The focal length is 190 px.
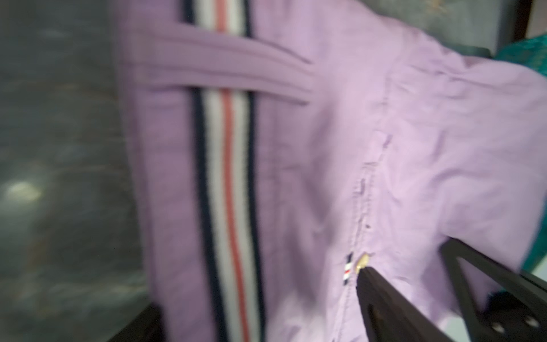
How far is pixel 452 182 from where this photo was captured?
0.155m

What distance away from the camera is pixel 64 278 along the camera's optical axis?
64mm

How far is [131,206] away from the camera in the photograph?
0.069 meters

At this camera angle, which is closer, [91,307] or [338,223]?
[91,307]

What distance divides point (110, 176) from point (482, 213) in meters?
0.245

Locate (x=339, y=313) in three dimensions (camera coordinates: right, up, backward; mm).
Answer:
(47, -97, -137)

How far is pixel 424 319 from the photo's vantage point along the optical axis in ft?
0.201

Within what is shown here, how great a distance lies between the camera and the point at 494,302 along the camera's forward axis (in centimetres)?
14.9

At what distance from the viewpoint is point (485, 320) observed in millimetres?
147

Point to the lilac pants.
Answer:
(325, 148)

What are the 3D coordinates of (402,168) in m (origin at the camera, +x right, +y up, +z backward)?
(0.090, 0.000, -0.135)

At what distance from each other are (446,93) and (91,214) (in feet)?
0.697

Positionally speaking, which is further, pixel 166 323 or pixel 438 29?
pixel 438 29

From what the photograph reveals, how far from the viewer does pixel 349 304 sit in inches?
5.52

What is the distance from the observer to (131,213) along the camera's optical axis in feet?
0.229

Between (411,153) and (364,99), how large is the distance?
6.6 centimetres

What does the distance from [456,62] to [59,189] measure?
22.9cm

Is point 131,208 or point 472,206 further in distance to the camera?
point 472,206
